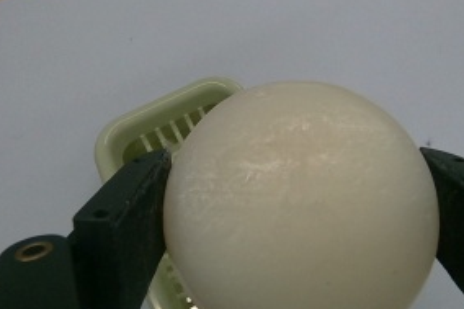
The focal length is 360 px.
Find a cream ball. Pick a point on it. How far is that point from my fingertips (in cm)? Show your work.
Where the fingertips would meet: at (286, 174), depth: about 11.4 cm
Cream ball: at (303, 214), depth: about 7.2 cm
Ahead = object depth - fingertip depth = 7.2 - 11.4 = -4.2 cm
Right of the fingertips: about 0.0 cm
Down from the fingertips: about 0.6 cm
Straight-line distance = sqrt(ahead^2 + right^2 + down^2) = sqrt((-4.2)^2 + 0.0^2 + 0.6^2) = 4.2 cm
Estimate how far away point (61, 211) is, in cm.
20.0
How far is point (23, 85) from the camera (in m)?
0.240
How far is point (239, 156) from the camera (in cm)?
7.6
